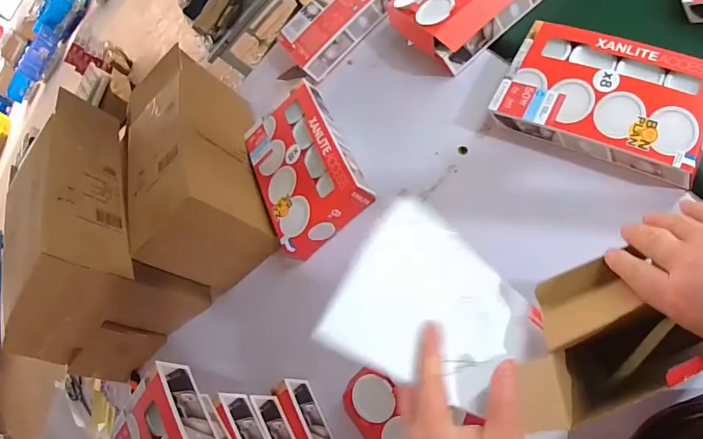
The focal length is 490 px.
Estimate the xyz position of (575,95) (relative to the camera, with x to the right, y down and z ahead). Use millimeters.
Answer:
(311, -179, 623)

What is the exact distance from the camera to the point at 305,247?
851 mm

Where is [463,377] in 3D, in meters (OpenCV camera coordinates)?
(0.073, 0.109, 0.317)

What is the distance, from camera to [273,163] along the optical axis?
3.071ft

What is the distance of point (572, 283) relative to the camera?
338mm

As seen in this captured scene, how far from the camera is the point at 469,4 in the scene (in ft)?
2.47

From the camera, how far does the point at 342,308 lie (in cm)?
34.0

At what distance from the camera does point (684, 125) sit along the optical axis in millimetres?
514

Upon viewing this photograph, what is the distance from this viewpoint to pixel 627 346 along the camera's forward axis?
526mm

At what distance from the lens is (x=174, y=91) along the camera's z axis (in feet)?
2.95

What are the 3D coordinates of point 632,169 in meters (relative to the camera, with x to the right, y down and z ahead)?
(0.377, -0.069, 0.579)

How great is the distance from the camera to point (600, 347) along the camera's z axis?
54.5 centimetres
